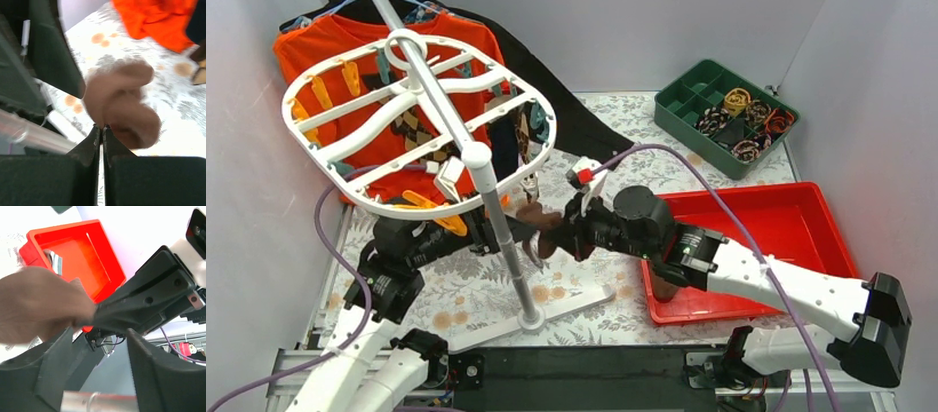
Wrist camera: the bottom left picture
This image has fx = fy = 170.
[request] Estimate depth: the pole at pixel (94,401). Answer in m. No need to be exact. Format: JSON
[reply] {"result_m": 0.14}
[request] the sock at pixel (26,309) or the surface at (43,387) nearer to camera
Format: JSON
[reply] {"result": "surface at (43,387)"}
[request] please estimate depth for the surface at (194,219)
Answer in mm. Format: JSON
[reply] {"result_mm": 158}
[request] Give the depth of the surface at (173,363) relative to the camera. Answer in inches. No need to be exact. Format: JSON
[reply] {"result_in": 3}
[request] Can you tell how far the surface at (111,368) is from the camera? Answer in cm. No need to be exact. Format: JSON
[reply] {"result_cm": 65}
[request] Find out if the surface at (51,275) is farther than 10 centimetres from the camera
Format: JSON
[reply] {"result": true}
